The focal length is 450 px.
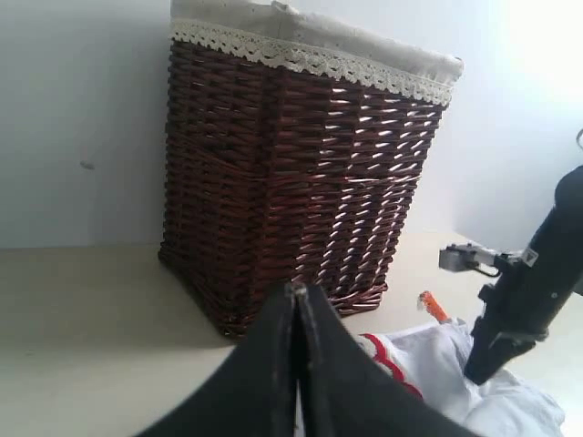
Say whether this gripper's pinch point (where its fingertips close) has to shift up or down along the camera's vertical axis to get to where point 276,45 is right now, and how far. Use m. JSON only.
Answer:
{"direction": "up", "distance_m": 0.170}

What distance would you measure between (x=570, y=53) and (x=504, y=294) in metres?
0.860

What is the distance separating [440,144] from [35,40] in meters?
0.763

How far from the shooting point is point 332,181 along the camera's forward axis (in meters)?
0.499

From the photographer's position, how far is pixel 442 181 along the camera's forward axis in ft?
3.374

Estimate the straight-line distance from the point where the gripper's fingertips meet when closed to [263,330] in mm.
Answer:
30

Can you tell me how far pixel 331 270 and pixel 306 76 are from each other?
0.255 m

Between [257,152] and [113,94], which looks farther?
[113,94]

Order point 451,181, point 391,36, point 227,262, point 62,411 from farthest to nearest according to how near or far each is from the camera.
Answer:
point 451,181 > point 391,36 > point 227,262 > point 62,411

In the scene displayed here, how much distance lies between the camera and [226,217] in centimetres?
50.1

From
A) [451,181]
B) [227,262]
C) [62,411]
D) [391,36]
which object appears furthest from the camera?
[451,181]

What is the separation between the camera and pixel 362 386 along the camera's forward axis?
7.1 centimetres

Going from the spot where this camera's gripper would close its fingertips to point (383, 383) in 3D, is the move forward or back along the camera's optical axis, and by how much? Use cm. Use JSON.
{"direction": "back", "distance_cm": 4.8}

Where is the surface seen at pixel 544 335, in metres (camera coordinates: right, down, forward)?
(0.243, 0.131, 0.433)

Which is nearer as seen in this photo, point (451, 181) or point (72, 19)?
point (72, 19)

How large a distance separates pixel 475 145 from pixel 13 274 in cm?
92.3

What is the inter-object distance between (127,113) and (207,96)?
17.7 cm

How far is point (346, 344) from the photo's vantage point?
85 mm

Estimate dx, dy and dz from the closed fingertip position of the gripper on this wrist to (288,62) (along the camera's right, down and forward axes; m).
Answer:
(-0.003, -0.156, 0.290)

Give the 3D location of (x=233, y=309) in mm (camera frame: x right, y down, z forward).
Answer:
(-64, 127, 512)

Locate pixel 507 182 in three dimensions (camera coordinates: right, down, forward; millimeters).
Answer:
(556, -40, 1152)

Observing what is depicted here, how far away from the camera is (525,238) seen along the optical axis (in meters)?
1.316

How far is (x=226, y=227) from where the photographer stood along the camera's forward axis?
1.651 ft

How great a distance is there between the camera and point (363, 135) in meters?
0.505

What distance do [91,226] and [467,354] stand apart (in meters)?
0.525

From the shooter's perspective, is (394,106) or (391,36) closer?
(394,106)

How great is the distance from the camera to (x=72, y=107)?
586 millimetres
